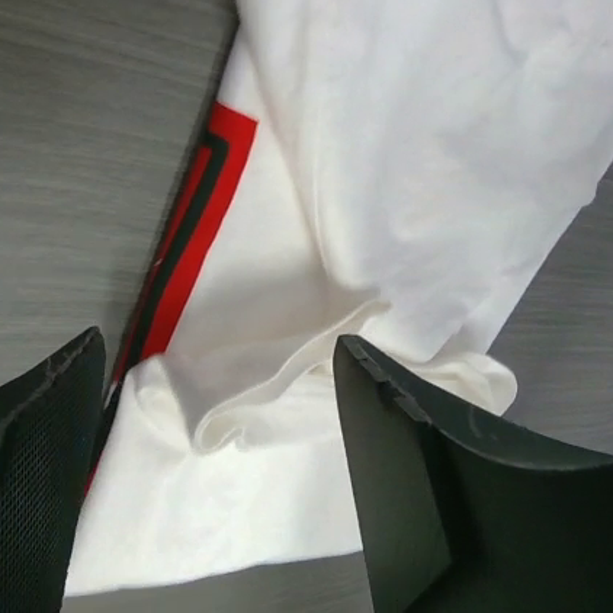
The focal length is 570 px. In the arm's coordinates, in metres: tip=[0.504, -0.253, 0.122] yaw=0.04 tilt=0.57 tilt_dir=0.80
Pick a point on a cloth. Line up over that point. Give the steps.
Cloth: pixel (440, 79)
Going straight down, the gripper lands at: (122, 207)
Offset right in the picture: about 0.147 m
Offset up in the picture: about 0.040 m
Picture right, in the arm's axes = (cos(yaw), sin(yaw)) = (cos(0.04), sin(0.04)) = (0.999, 0.040)
Picture up, in the arm's axes = (-sin(yaw), cos(yaw)) = (-0.040, 0.999)
Move = offset right * picture right + offset up * picture up = 0.147 * (0.999, 0.040) + 0.040 * (-0.040, 0.999) = (0.145, 0.046) m
Target = tip + move = (0.504, -0.253) + (0.145, 0.046) = (0.649, -0.207) m
Length of the move = sqrt(0.145^2 + 0.046^2) = 0.152 m
Lined up to begin with (within 0.02 m)? 0.152 >= 0.02, so no
